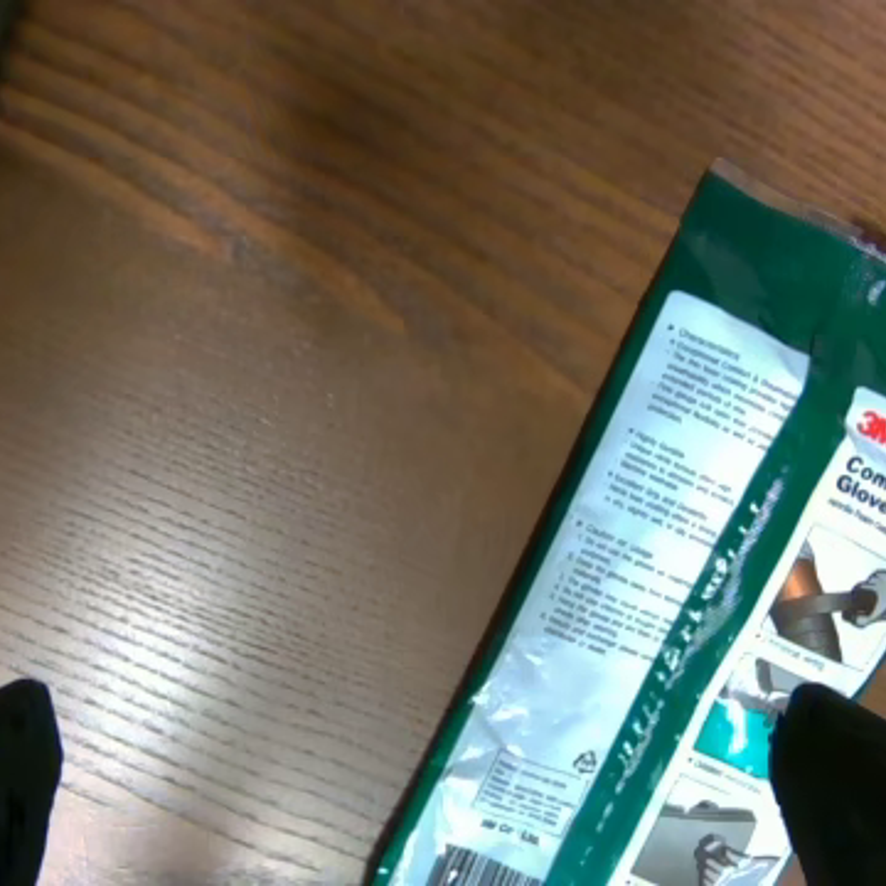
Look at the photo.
If the gripper were to line up with the packet located at x=810, y=409, would it shift left or right? Answer in a sentence. Answer: The lateral correction needed for the packet located at x=810, y=409 is to the right.
What is the forward (approach-axis) distance from the jaw tips to the packet located at x=810, y=409, in mm? Answer in a sentence. Answer: In the pointing direction, the distance still to close between the jaws and the packet located at x=810, y=409 is 168 millimeters.
